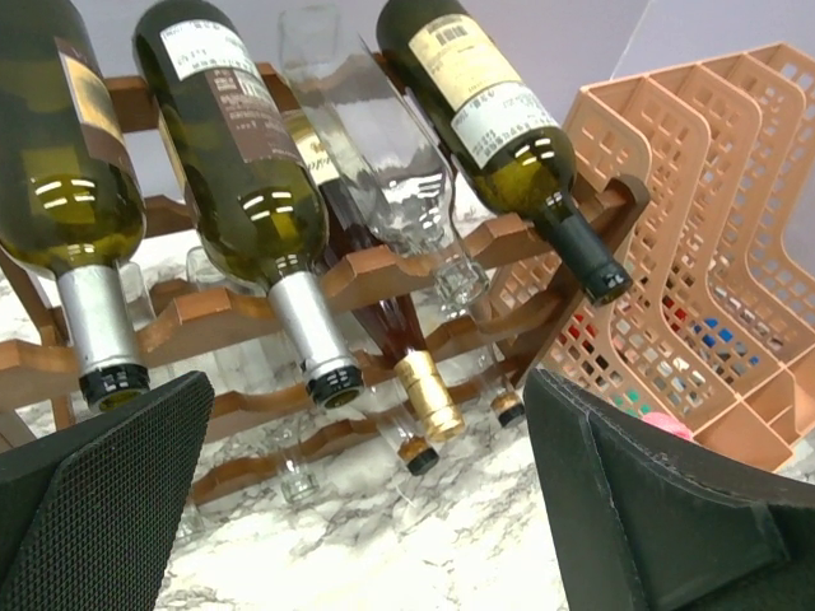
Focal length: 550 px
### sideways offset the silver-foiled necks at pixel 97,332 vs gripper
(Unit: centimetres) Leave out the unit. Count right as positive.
-12.9

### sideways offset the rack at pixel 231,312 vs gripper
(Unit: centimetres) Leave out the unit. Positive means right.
-7.5

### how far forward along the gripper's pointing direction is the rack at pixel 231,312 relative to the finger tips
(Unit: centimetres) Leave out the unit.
10.0

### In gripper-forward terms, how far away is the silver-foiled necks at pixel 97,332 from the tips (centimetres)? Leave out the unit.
7.5

